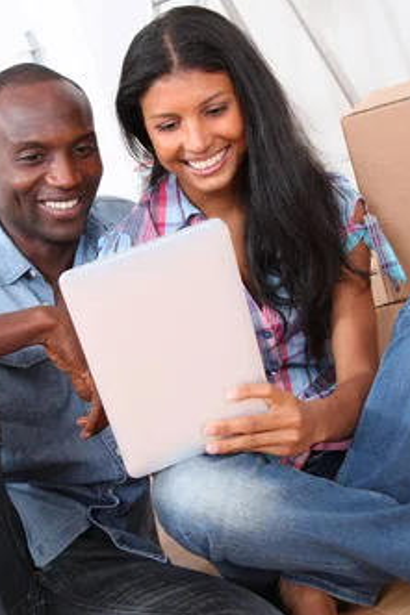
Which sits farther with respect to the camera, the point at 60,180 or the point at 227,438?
the point at 60,180

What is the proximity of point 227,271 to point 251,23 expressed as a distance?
206 cm

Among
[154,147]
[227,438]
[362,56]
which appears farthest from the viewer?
[362,56]

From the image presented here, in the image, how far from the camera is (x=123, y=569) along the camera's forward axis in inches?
50.7

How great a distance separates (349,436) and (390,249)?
26 centimetres

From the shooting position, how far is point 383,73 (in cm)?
284

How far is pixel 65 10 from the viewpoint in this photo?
11.5ft

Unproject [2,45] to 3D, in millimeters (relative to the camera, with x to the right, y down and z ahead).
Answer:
(-619, -802, 3570)

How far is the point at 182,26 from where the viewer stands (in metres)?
1.36

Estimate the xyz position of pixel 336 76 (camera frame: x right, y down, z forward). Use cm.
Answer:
(30, -53, 269)

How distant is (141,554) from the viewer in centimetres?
132

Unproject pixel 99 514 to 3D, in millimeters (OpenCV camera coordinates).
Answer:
(-125, 244, 1355)

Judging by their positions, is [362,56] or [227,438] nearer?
[227,438]

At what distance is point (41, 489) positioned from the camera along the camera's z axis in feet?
4.52

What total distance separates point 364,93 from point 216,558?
1858 millimetres

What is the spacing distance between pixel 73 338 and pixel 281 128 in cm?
36

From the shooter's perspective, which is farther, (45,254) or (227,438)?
(45,254)

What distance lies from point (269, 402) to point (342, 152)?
199 cm

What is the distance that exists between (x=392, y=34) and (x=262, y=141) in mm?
1538

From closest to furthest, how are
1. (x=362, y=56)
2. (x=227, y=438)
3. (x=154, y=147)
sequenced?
(x=227, y=438) → (x=154, y=147) → (x=362, y=56)

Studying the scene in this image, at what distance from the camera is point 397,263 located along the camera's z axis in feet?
4.82

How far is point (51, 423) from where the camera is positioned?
1364mm

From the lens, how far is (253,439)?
1170 mm
